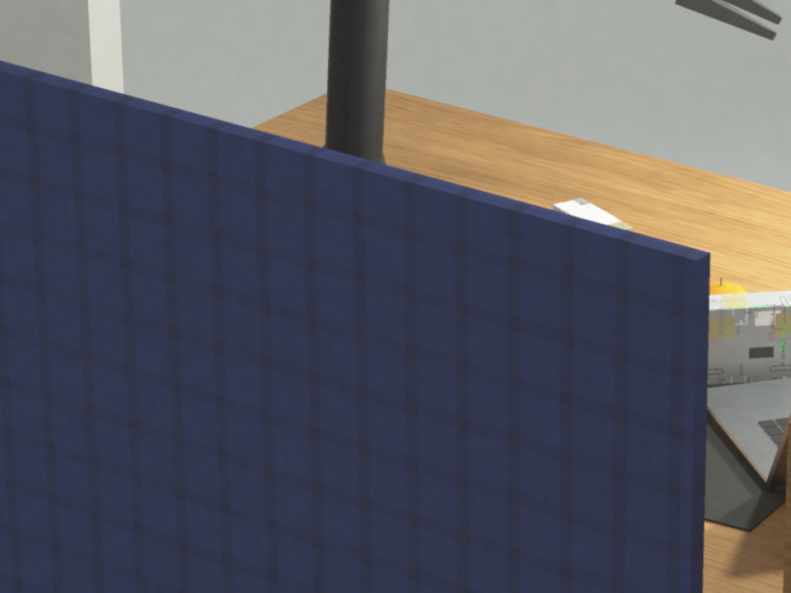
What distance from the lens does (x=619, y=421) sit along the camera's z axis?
3.066 metres

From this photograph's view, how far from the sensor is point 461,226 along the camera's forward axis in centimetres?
310.3

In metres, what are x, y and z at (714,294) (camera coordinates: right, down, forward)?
(0.345, -0.002, 3.934)

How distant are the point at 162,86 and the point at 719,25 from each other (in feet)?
3.617

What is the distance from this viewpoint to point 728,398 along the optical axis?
12.560 ft

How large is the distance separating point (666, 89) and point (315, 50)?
696 mm

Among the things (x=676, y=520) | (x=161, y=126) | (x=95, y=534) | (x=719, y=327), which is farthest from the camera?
(x=719, y=327)

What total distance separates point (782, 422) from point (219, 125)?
811 mm

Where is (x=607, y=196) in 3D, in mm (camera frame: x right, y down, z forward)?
(255, -120, 4385)

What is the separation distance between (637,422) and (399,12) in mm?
4147

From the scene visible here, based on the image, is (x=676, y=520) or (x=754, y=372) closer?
(x=676, y=520)

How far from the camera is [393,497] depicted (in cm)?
326.0

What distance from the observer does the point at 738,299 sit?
152.52 inches

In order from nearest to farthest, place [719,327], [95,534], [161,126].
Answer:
[161,126] < [95,534] < [719,327]

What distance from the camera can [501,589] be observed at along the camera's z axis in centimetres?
321.5

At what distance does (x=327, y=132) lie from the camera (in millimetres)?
3989

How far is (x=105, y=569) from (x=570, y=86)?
10.950ft

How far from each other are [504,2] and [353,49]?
3.290 metres

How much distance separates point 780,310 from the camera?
151.94 inches

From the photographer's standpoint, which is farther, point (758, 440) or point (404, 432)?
point (758, 440)

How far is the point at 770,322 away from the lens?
3864mm

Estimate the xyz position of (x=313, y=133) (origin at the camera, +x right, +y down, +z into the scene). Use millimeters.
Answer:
(-103, -206, 4593)

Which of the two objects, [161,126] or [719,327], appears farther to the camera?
[719,327]
